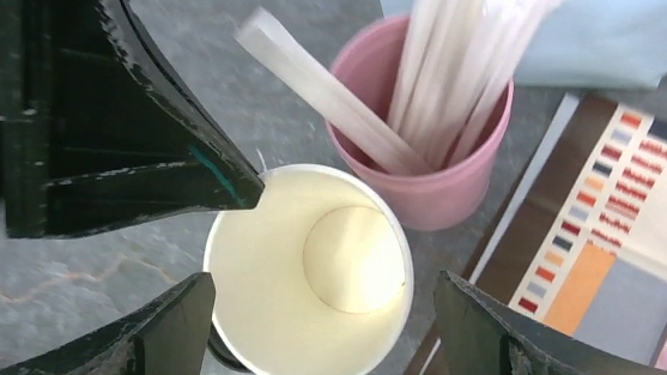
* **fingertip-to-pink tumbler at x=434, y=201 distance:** 174 millimetres
